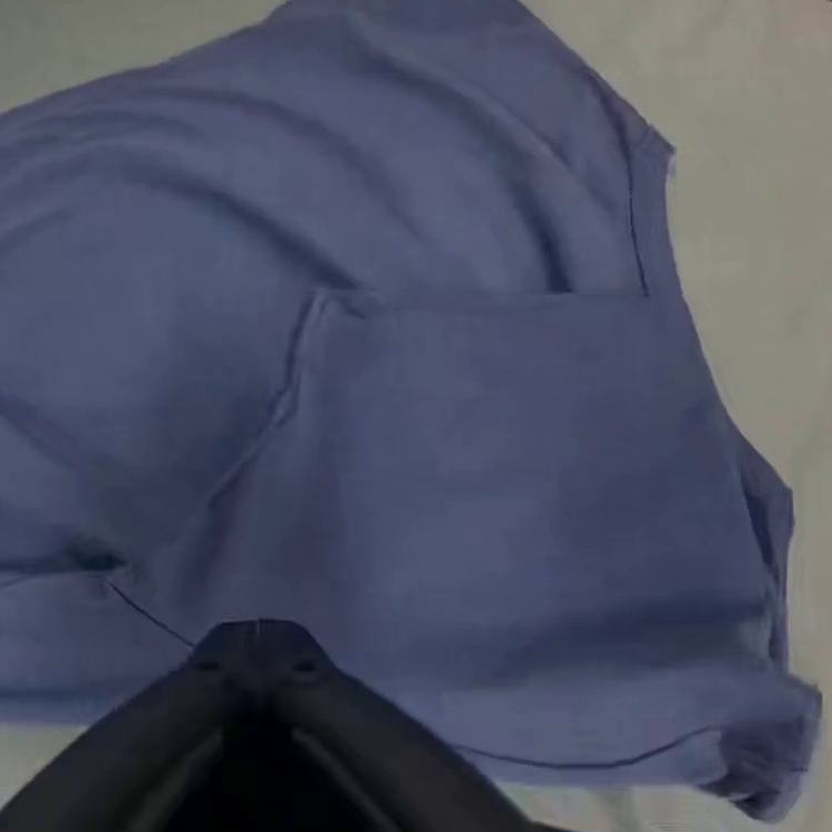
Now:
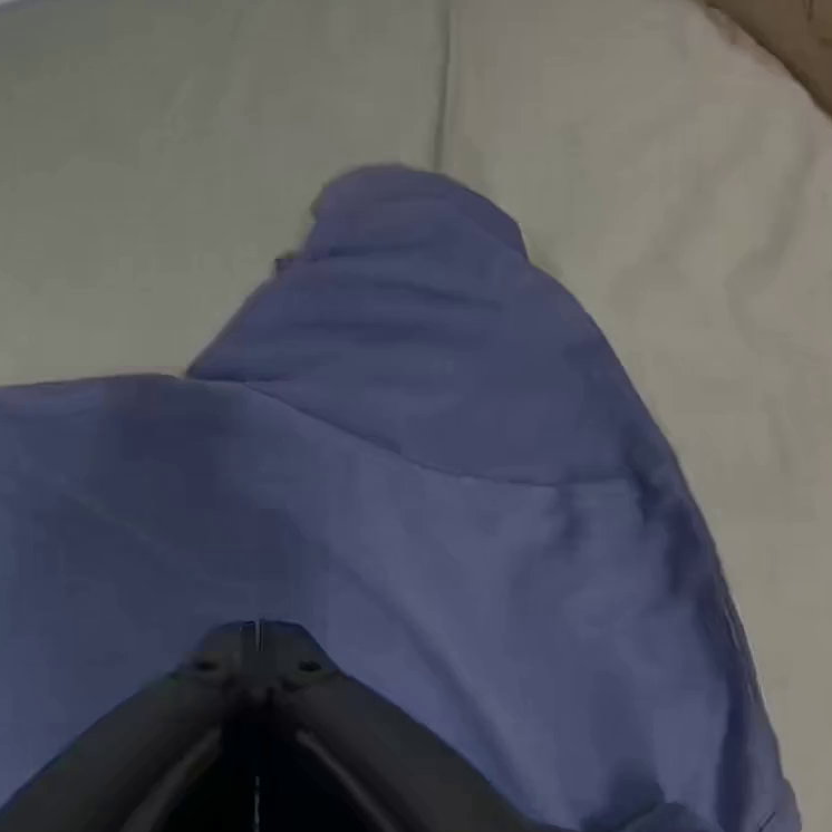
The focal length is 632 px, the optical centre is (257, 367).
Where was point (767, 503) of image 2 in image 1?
[711, 183]
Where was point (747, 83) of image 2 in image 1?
out of view
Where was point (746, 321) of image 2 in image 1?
[681, 79]
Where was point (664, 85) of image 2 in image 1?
out of view
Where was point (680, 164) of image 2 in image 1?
out of view
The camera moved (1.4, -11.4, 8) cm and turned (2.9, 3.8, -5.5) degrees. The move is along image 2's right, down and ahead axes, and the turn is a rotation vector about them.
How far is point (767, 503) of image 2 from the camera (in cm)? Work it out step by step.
In image 1: (711, 183)
Lens distortion: too large to triangulate
Estimated depth ~ 19.9 cm
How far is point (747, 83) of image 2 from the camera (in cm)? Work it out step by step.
In image 1: out of view, so can't triangulate
Estimated depth ~ 38.4 cm
